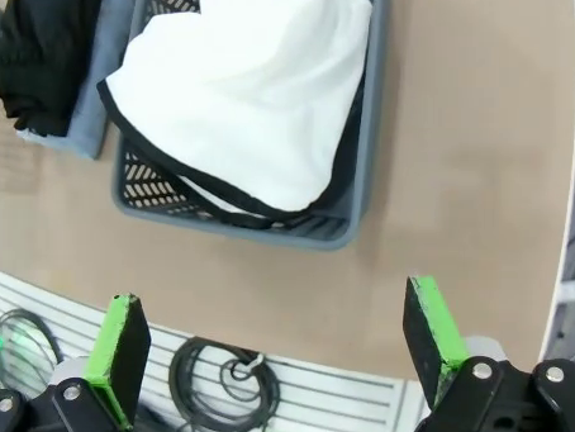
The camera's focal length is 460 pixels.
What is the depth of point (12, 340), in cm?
78.6
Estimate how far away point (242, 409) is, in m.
0.64
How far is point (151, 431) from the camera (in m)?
0.66
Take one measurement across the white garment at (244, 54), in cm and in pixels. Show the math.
Physical span ~ 16.3 cm
Endpoints: (183, 13), (344, 120)
Apparent span = sqrt((344 - 183)**2 + (120 - 13)**2) = 193 px
